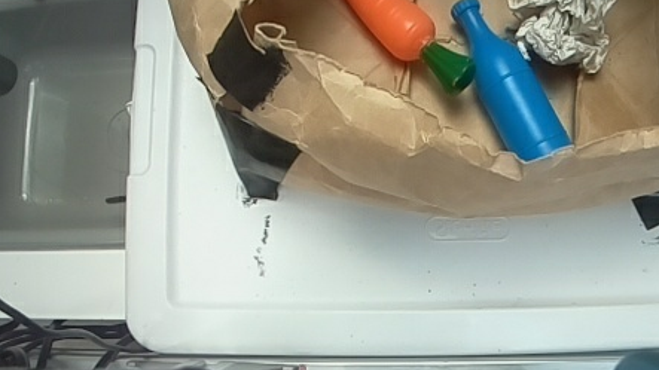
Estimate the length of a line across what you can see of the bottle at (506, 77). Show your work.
Real span ~ 3.1 cm
Edges: (478, 93), (529, 65)
Span in pixels = sqrt((529 - 478)**2 + (93 - 65)**2) = 58 px
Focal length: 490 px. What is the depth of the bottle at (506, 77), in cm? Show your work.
Depth = focal length * real span / span in pixels = 490 * 3.1 / 58 = 26.2 cm
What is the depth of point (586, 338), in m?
0.275
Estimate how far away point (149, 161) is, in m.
0.293
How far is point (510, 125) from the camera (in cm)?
26.7
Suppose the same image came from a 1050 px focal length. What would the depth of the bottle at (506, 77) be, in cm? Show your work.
Depth = focal length * real span / span in pixels = 1050 * 3.1 / 58 = 56.1 cm
